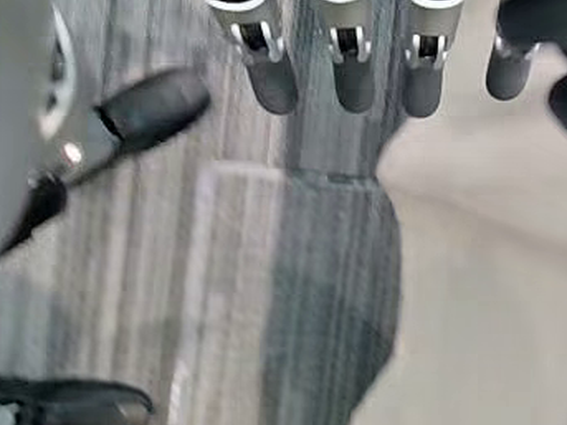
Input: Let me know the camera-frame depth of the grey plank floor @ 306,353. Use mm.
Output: 683
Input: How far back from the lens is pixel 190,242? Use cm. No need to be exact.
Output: 64
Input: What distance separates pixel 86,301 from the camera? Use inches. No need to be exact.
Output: 25
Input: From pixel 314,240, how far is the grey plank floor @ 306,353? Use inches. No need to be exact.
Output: 6
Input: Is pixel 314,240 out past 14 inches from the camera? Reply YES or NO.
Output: YES
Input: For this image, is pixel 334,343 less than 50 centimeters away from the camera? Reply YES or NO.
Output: NO
